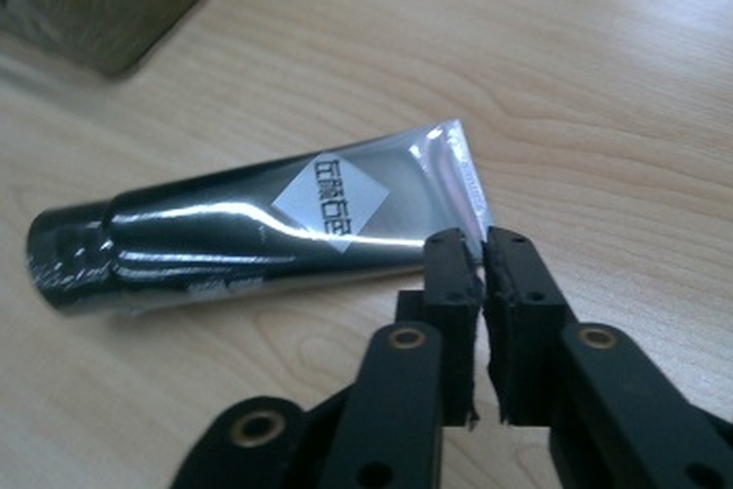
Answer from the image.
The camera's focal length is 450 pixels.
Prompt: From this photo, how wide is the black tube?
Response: 43 mm

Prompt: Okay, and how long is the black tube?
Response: 147 mm

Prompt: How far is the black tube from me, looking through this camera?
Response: 146 mm

